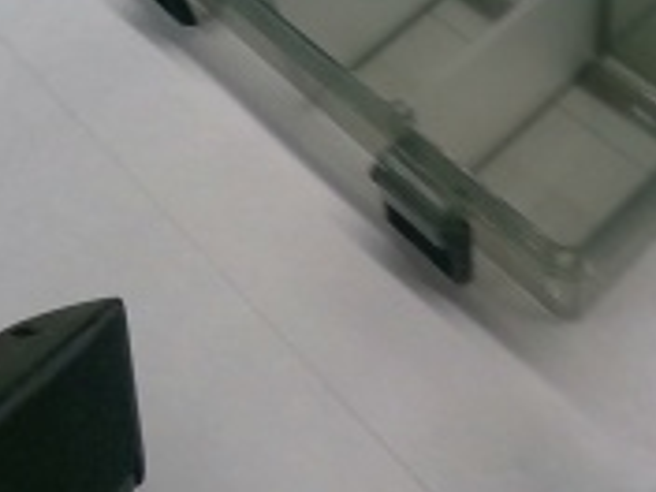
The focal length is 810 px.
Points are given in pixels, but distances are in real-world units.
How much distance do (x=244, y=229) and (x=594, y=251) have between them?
9.9 cm

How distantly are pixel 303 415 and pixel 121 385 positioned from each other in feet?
0.336

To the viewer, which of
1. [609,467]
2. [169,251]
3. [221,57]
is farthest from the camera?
[221,57]

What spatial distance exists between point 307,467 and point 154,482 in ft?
0.118

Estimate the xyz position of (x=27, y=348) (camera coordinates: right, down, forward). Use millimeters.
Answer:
(-28, 10, 82)

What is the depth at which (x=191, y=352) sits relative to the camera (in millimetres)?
204

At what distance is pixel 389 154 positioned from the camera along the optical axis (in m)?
0.173

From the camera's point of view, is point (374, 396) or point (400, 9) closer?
point (374, 396)

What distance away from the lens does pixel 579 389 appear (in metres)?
0.173

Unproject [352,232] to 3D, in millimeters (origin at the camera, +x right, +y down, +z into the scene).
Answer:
(7, -3, 207)

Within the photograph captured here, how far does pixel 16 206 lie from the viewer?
24.0 cm

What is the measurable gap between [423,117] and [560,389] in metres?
0.067

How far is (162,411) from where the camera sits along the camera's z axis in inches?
7.84

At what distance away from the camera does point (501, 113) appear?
194 mm

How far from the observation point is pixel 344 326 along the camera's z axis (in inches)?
7.72

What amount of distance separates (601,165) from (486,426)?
72 millimetres

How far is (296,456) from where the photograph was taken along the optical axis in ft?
0.606

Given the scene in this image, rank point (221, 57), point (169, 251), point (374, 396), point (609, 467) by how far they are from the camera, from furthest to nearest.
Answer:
point (221, 57) → point (169, 251) → point (374, 396) → point (609, 467)

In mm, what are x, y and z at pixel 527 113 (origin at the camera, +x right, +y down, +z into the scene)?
(51, -34, 202)

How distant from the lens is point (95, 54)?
25.9 cm

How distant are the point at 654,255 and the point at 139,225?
133 millimetres

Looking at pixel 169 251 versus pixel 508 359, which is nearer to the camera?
pixel 508 359

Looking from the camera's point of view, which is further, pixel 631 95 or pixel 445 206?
pixel 631 95
